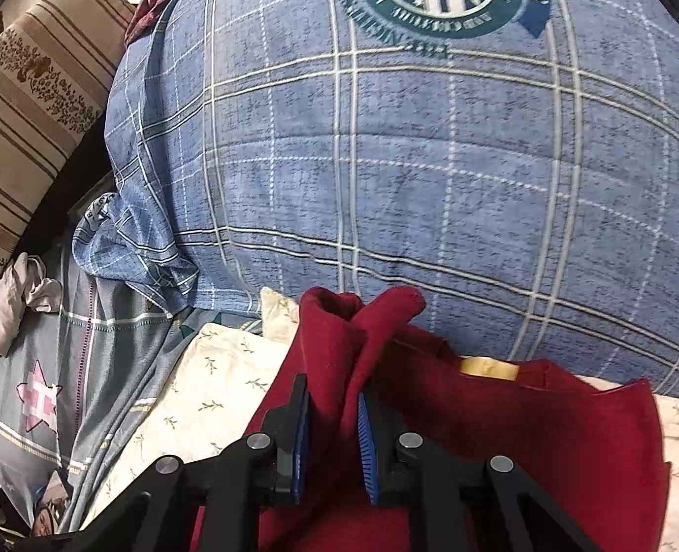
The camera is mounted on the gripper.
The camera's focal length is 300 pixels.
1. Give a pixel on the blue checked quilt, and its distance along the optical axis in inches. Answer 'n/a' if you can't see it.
[422, 163], 7.7 in
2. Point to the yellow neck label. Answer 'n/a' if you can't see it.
[490, 366]
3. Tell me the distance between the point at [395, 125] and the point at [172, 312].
around 13.6 in
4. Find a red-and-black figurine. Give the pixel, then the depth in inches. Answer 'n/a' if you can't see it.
n/a
